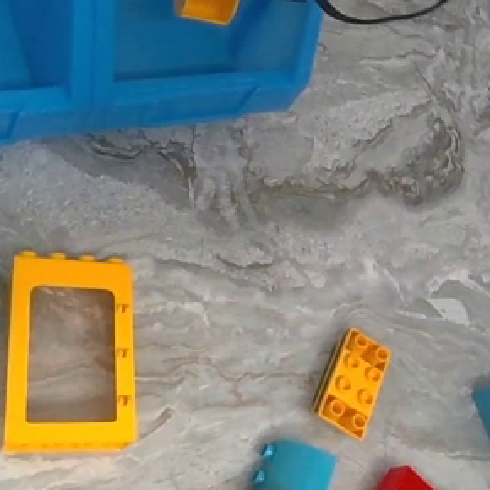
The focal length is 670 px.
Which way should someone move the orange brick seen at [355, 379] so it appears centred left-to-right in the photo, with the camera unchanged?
left
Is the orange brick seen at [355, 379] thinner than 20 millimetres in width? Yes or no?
no
